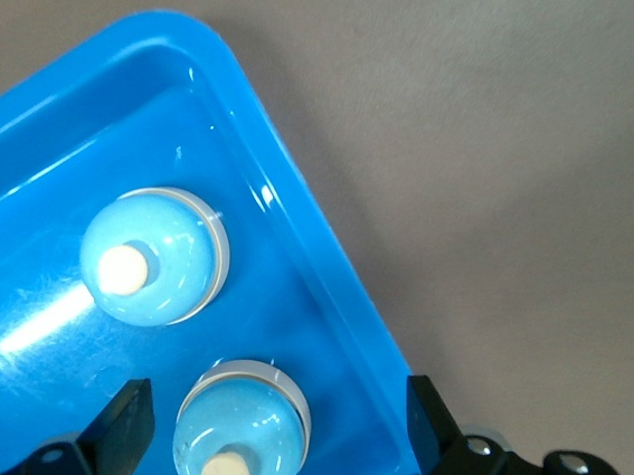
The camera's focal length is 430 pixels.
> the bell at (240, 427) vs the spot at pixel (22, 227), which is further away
spot at pixel (22, 227)
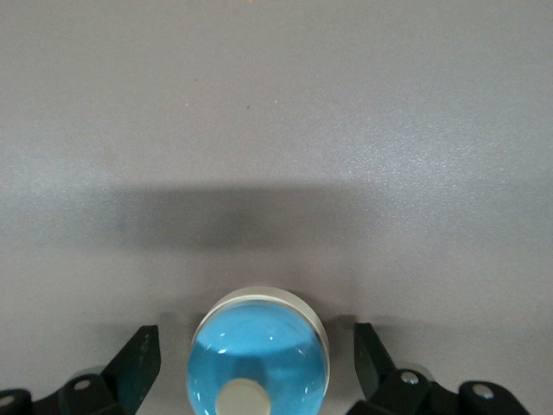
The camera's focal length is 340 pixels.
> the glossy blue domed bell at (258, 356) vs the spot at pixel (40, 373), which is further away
spot at pixel (40, 373)
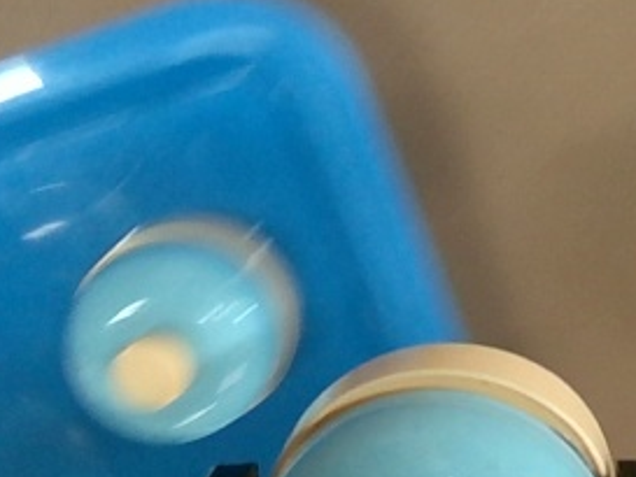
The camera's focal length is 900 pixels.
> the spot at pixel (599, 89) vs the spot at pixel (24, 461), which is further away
spot at pixel (24, 461)
